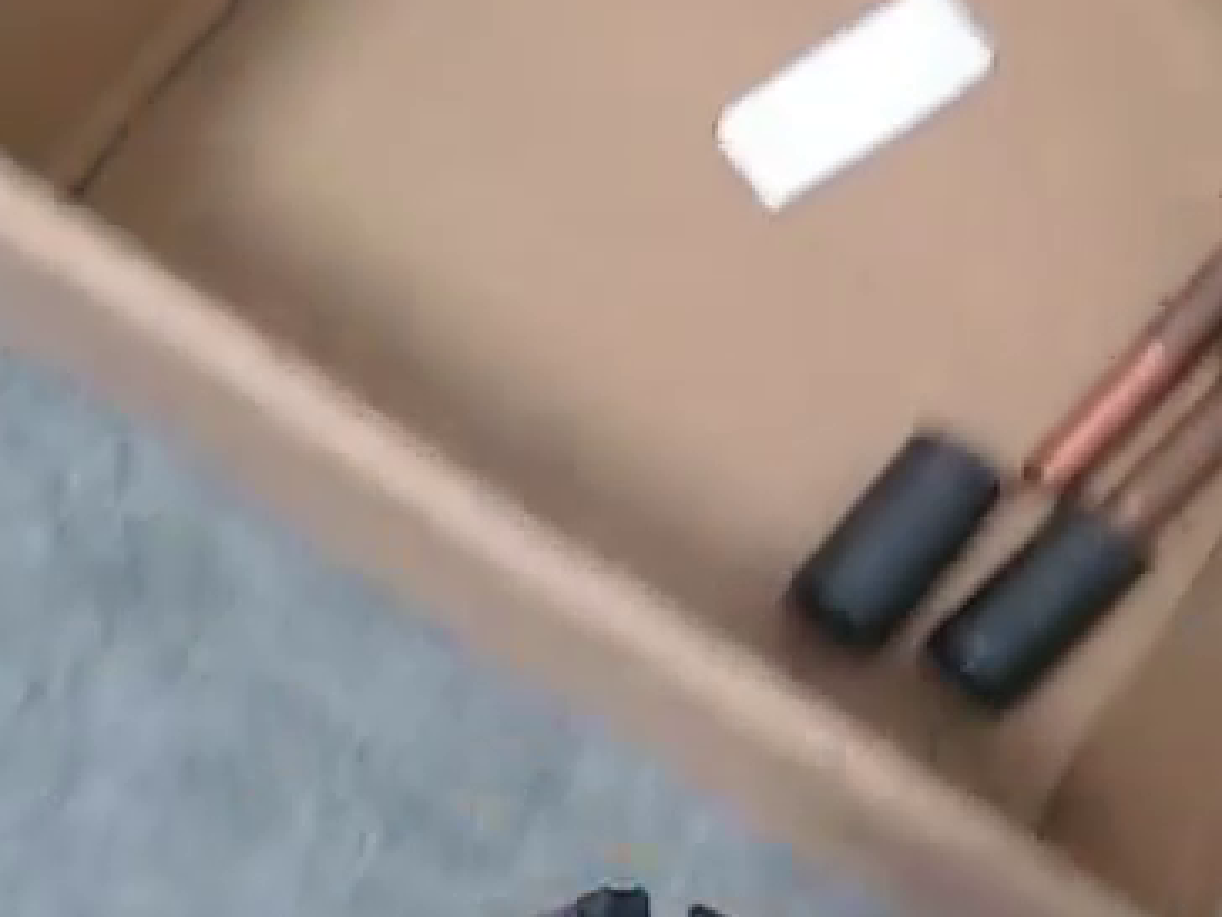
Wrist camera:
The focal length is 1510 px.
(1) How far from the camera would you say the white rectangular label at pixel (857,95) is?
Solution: It's about 0.259 m away.
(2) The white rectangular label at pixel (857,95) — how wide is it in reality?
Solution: Around 0.021 m, I'd say.
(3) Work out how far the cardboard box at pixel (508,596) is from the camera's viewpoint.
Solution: Looks like 0.185 m.
